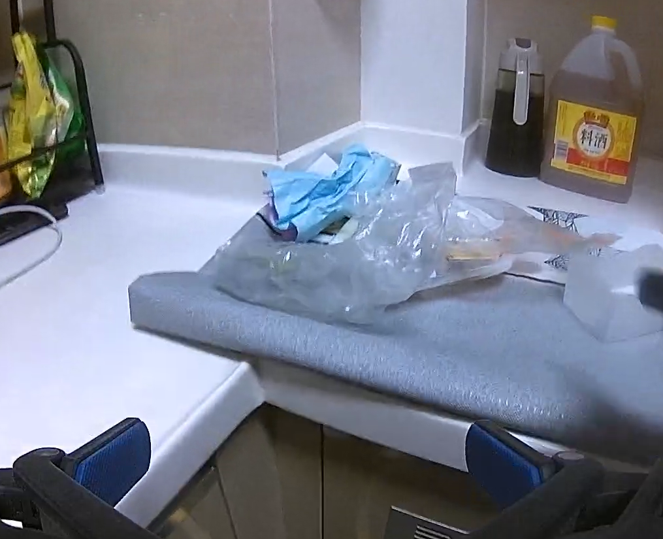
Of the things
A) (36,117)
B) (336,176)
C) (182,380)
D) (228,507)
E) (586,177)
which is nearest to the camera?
(182,380)

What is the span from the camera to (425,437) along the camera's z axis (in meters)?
0.269

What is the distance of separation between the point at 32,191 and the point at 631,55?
81.7cm

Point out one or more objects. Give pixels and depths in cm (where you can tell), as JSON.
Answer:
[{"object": "crumpled clear plastic bag", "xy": [358, 256]}, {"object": "grey mat", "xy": [455, 346], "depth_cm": 30.4}, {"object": "white L-shaped worktop", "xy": [18, 353], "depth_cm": 31.0}]

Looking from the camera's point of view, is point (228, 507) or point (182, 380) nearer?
point (182, 380)

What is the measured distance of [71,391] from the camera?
0.278 m

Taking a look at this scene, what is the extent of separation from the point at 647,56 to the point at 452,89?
1.089 feet

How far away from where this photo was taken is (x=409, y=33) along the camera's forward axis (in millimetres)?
604

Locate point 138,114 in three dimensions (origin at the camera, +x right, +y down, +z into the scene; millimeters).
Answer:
(-247, -205, 574)

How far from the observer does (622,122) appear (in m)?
0.548

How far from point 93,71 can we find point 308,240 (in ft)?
1.366

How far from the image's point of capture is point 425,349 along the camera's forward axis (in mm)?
284

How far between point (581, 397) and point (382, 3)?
1.857 ft

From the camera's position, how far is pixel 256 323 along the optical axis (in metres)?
0.295

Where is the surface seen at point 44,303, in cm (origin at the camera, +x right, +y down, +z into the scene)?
(-25.1, 2.6, 37.2)

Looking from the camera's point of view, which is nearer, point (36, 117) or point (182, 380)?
point (182, 380)

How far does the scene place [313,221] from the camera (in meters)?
0.418

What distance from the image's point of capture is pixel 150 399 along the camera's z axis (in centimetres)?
27.5
